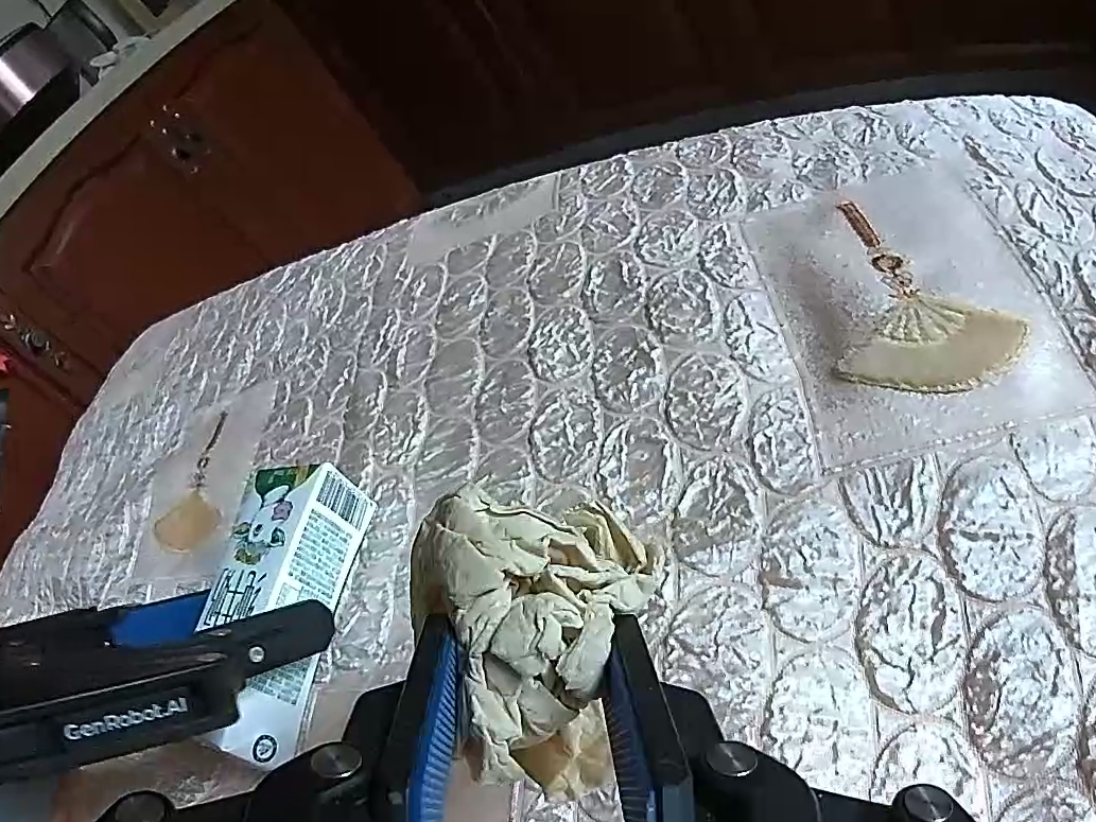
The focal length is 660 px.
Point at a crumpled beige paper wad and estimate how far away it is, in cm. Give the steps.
Position in the image: (521, 567)
Endpoints: (484, 780), (547, 513)
Apparent span = √((547 − 484)² + (780 − 513)²) = 274 px
True span ≈ 5.6 cm
Distance from the camera = focal length × true span / apparent span = 660 × 5.6 / 274 = 13.5 cm
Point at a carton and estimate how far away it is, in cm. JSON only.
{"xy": [301, 544], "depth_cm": 24.0}
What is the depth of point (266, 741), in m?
0.207
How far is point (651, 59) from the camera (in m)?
1.068
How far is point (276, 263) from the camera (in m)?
1.109
